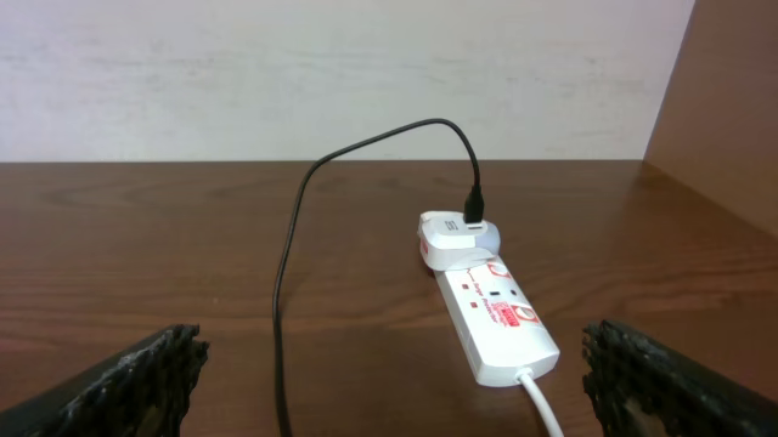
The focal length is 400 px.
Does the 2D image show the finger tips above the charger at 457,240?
nope
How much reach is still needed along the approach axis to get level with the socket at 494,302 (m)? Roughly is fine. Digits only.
0.19
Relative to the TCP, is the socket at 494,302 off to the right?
yep
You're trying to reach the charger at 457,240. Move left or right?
right
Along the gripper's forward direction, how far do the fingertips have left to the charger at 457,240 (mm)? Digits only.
234
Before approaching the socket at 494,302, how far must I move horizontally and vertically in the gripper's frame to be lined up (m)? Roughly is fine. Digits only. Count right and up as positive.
[0.09, -0.12]
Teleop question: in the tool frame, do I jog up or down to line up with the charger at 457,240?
down
